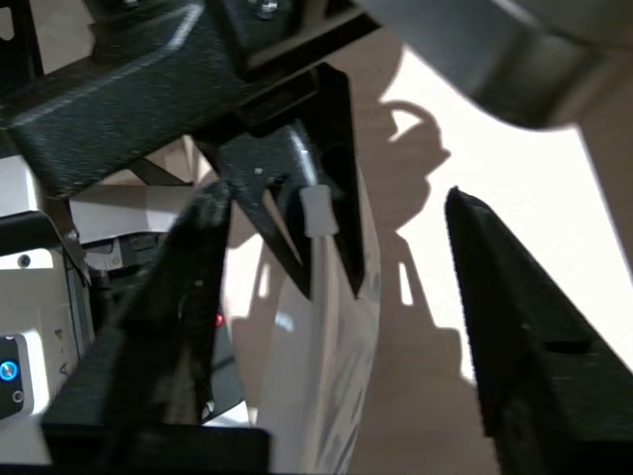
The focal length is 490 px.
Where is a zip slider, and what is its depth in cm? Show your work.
Location: (319, 212)
Edges: (314, 185), (322, 236)
Size in pixels = √((322 - 314)² + (236 - 185)²) = 52 px
True size ≈ 1.4 cm
Depth = focal length × true size / size in pixels = 490 × 1.4 / 52 = 13.2 cm
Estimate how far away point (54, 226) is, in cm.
42.7
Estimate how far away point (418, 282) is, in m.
0.252
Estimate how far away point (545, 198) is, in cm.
25.4
